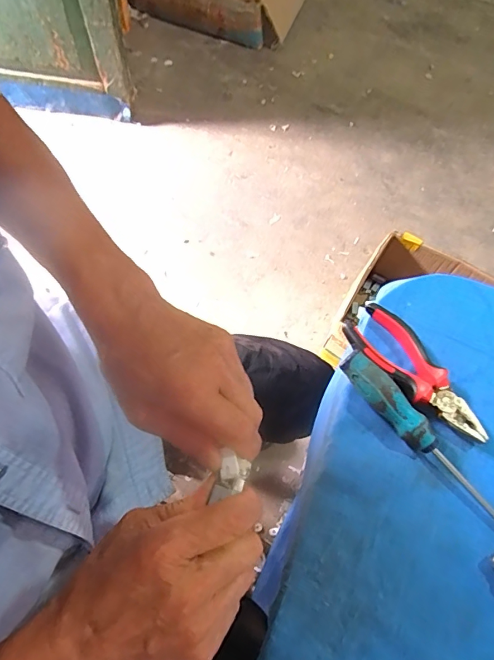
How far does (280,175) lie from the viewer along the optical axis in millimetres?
1325

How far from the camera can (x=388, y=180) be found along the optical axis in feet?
4.460

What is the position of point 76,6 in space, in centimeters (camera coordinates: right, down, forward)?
(-39.8, -75.6, 107.6)

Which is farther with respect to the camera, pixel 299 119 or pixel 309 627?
pixel 299 119

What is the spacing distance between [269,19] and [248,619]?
1.653 metres

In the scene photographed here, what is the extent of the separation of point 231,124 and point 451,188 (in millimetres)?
709

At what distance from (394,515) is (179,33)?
5.526 ft

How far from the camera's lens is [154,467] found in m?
0.496

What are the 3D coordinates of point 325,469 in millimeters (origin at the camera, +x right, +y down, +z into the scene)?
(69, 124, 386)

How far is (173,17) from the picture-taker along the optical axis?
1.524 meters

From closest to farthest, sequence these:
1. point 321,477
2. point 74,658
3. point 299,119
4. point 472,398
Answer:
point 74,658 → point 321,477 → point 472,398 → point 299,119

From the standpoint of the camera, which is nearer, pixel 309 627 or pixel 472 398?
pixel 309 627

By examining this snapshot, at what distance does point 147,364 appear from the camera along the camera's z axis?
283 millimetres

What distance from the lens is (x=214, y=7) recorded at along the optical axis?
4.818 ft

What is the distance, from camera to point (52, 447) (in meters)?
0.339

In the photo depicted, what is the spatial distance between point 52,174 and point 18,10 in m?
1.064

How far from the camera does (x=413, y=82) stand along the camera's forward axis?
151.7cm

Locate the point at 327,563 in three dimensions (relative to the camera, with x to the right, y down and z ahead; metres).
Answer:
(0.066, 0.189, 0.352)

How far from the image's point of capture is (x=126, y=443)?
48.3cm

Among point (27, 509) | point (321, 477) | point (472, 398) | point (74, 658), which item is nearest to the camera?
point (74, 658)

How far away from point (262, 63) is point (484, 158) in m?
0.792

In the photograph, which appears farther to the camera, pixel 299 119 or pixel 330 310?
pixel 299 119

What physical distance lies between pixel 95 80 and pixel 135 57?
0.283 m
